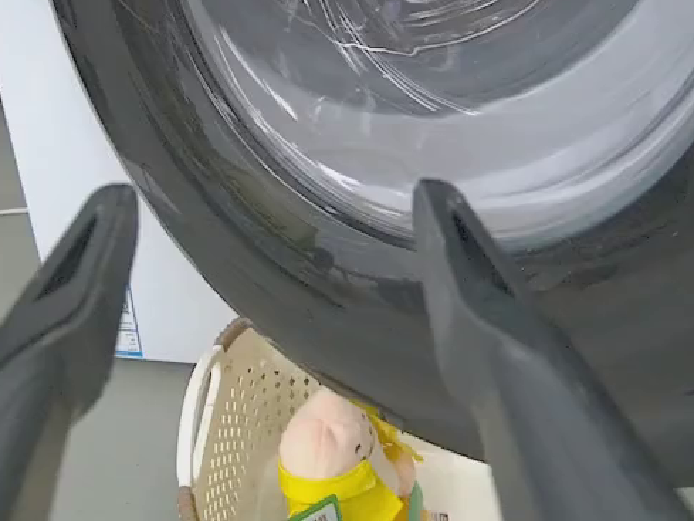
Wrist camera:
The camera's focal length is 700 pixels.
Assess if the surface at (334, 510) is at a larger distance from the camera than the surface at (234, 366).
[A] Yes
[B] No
B

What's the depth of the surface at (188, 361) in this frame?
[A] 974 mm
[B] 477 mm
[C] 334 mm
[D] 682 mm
D

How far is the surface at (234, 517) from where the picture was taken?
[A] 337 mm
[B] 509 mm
B

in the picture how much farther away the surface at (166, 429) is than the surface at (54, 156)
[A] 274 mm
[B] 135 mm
B

